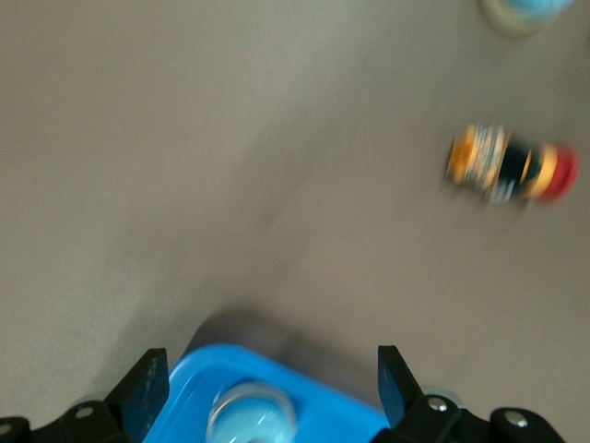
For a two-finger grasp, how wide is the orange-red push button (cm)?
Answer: 4.4 cm
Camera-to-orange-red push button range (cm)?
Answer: 24.0 cm
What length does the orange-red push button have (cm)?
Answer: 8.4 cm
